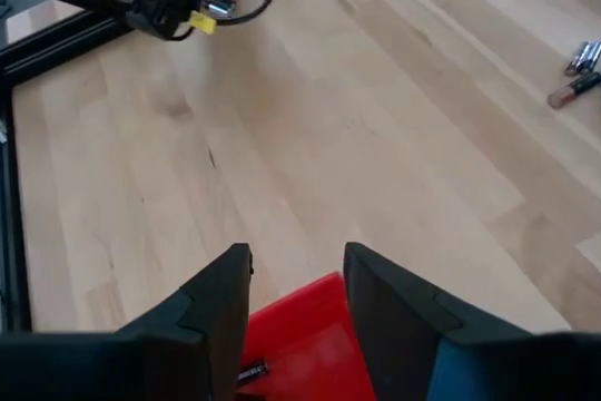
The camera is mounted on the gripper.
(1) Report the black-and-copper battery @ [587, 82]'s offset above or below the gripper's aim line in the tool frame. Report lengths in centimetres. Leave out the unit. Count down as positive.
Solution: -3.9
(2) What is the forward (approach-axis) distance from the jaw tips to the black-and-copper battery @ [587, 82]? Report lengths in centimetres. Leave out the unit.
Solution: 27.1
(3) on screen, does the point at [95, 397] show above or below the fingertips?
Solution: below
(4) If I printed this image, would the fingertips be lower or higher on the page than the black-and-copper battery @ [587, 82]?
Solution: lower
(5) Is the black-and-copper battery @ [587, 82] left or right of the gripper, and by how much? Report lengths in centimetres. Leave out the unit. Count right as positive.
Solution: +30.0
